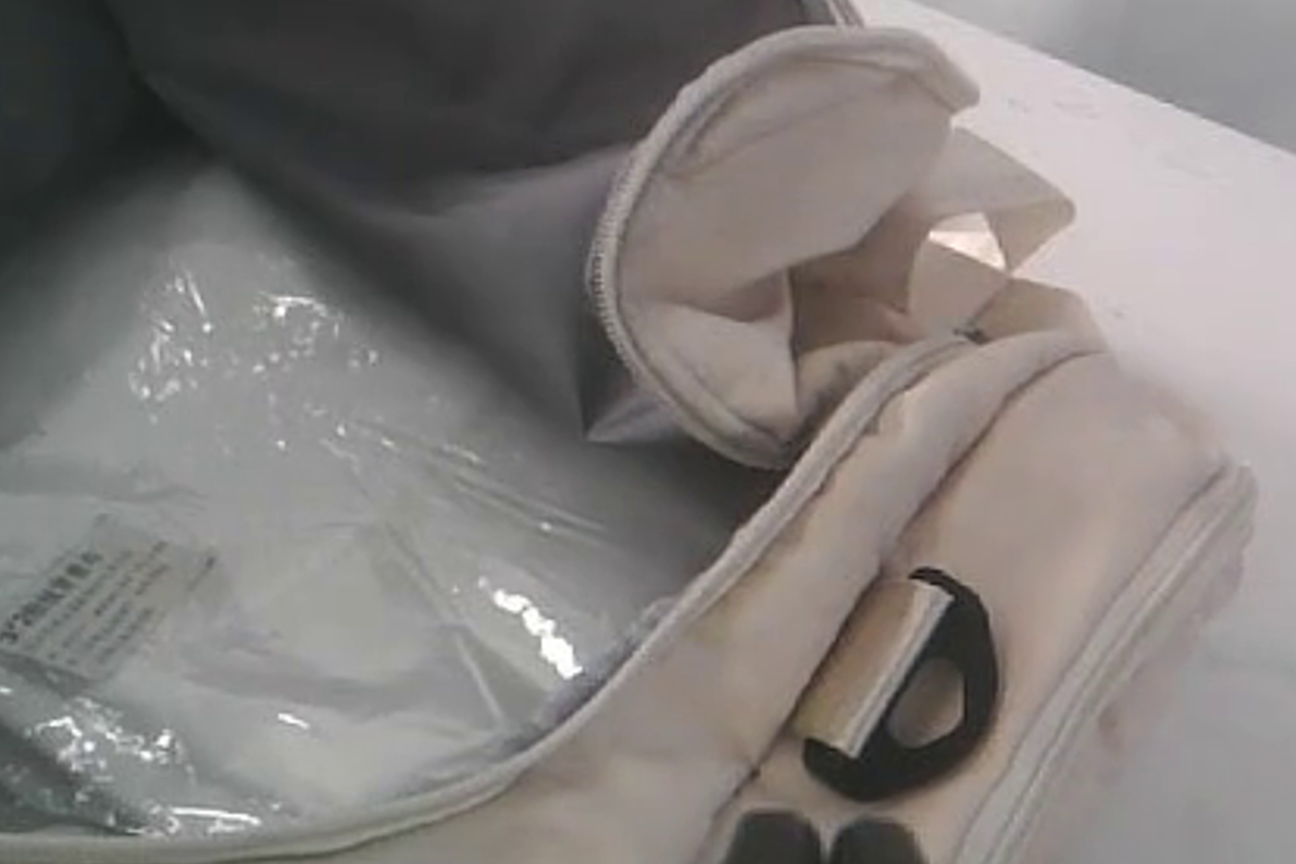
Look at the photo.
From the viewpoint of the camera, is the white paper label to the right or left of the bag seen at (505, 449)?
Answer: left
Is a gripper opening of 30 millimetres too small to fit around the white paper label?
Answer: yep
